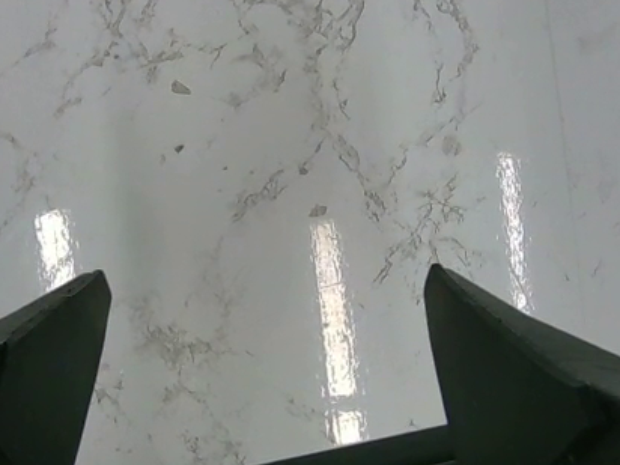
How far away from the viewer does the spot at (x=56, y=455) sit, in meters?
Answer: 0.113
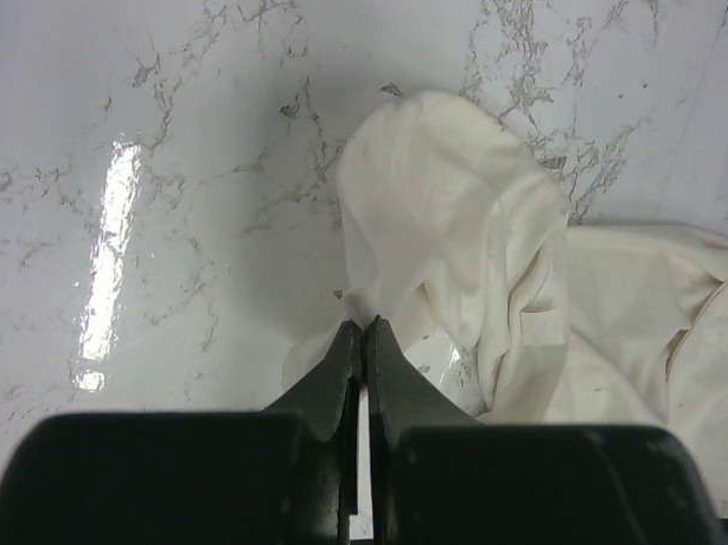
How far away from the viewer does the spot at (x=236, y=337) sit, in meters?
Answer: 0.275
